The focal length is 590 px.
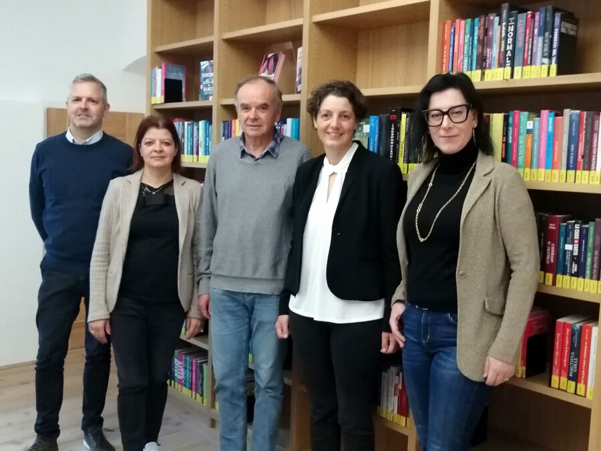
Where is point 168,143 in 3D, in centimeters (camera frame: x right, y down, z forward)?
(-52, -32, 231)

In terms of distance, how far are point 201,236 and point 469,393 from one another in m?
1.19

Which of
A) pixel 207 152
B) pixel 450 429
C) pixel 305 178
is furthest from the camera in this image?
pixel 207 152

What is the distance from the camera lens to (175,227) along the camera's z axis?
2.29m

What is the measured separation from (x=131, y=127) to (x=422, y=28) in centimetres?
267

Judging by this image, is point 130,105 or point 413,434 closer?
point 413,434

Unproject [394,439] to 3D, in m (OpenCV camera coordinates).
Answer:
(0.42, 0.96, 2.64)

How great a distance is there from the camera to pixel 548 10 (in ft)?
6.00

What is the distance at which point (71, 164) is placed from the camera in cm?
256

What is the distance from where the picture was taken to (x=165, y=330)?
2.31 metres

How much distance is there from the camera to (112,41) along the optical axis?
430 cm

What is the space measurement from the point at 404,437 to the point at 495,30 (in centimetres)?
175

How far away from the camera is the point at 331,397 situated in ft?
6.84

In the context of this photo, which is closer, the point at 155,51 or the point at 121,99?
the point at 155,51

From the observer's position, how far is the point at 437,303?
171 cm

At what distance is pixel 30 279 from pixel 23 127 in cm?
102

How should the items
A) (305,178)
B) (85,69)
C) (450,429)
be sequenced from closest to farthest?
1. (450,429)
2. (305,178)
3. (85,69)

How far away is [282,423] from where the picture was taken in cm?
294

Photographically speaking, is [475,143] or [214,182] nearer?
[475,143]

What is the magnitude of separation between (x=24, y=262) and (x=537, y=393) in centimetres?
331

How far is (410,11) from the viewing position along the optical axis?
90.4 inches

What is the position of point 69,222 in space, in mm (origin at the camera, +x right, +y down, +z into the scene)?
(-997, -14, 2533)

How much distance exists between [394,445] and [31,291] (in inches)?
107
